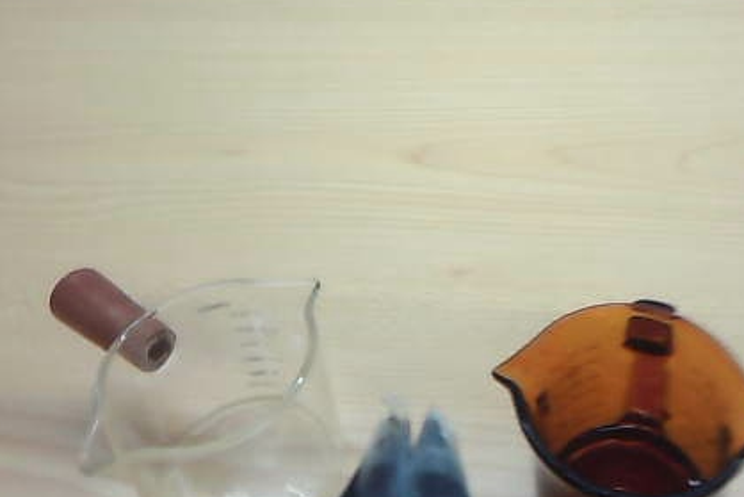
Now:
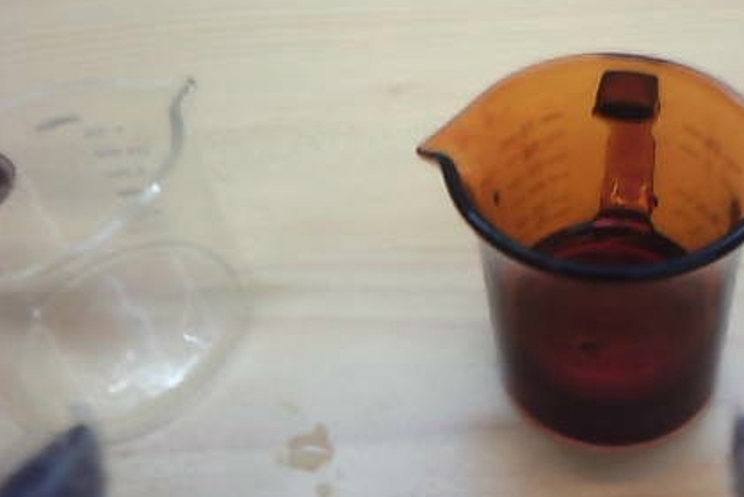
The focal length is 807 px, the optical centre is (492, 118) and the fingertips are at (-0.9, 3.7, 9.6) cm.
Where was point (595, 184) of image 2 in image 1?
[621, 397]
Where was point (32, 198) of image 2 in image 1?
[184, 360]
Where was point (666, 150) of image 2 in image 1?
[676, 381]
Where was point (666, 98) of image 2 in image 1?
[678, 344]
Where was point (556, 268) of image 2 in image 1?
[591, 491]
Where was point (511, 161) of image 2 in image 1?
[559, 379]
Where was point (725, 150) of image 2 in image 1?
[720, 393]
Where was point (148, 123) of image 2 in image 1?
[282, 313]
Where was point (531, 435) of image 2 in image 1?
out of view
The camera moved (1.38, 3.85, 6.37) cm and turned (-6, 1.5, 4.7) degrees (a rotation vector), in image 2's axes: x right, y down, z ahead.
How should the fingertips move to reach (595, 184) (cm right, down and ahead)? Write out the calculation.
In image 1: (621, 397)
Lens distortion: small
With the camera's turn undone = (621, 397) rotated by (6, -1.5, -4.7) degrees = (614, 294)
Shift in y = 294 - 184 = 110 px
Pixels from centre = 294 - 118 = 176 px
Depth = (focal length * move down - pixels from centre * move ahead) / shift = (807 * 3.85 - 176 * 6.37) / 110 = (3106.95 - 1121.12) / 110 = 1985.83 / 110 = 18.1 cm
Right of the camera = (x - centre x) * depth / focal length = (595 - 492) * 18.1 / 807 = 2.3 cm
Down from the camera = (y - centre y) * depth / focal length = (184 - 118) * 18.1 / 807 = 1.5 cm
Offset = (right, down, depth) - fingertips = (2.3, 1.5, 18.1) - (-0.9, 3.7, 9.6) = (3.2, -2.2, 8.5) cm
Between the fingers? no
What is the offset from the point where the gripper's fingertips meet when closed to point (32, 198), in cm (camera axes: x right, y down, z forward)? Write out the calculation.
In image 1: (184, 360)
Lens distortion: small
With the camera's turn undone = (184, 360) rotated by (6, -1.5, -4.7) degrees = (185, 297)
Shift in x = 185 - 32 = 153 px
Pixels from centre = 185 - 492 = -307 px
Depth = (focal length * move right - pixels from centre * move ahead) / shift = (807 * 1.38 - (-307) * 6.37) / 153 = (1113.66 - (-1955.59)) / 153 = 3069.25 / 153 = 20.1 cm
Right of the camera = (x - centre x) * depth / focal length = (32 - 492) * 20.1 / 807 = -11.5 cm
Down from the camera = (y - centre y) * depth / focal length = (198 - 118) * 20.1 / 807 = 2.0 cm
Offset = (right, down, depth) - fingertips = (-11.5, 2.0, 20.1) - (-0.9, 3.7, 9.6) = (-10.6, -1.7, 10.5) cm
Between the fingers? no
